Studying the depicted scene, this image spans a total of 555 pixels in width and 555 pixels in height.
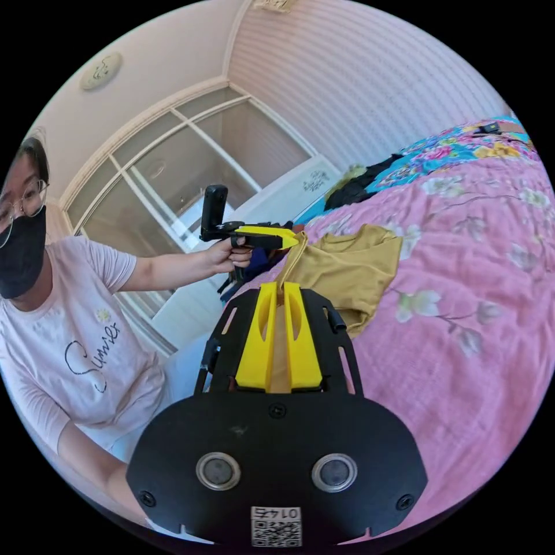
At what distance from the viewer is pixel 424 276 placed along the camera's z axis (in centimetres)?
15.9

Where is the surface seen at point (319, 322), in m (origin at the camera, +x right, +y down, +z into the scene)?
(0.022, 0.020, 0.085)

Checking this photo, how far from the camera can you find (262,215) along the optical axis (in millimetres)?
1455

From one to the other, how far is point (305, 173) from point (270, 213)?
65.1 centimetres

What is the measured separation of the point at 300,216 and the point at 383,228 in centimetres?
133.8

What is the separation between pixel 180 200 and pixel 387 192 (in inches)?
68.82

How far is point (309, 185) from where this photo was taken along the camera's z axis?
1.531 metres

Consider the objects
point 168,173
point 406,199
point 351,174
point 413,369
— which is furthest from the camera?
point 168,173

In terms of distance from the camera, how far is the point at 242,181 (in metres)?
1.470

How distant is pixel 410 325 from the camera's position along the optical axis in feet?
0.430

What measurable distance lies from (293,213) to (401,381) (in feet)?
5.328

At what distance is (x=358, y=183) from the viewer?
0.835 m

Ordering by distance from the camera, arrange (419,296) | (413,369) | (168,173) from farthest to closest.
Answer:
(168,173) → (419,296) → (413,369)

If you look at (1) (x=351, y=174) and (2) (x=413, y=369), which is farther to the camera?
(1) (x=351, y=174)

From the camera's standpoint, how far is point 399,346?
0.414 feet

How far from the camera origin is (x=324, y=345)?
2.86 inches

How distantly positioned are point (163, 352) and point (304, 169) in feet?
8.344

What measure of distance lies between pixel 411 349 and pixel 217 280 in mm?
1475

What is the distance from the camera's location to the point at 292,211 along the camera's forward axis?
1513 millimetres

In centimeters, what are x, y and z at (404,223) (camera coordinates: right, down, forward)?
(26.0, -12.7, 26.5)

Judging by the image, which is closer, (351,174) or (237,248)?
(237,248)

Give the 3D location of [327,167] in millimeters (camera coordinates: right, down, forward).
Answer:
(562, -1364, 1571)

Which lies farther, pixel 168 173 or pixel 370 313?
pixel 168 173
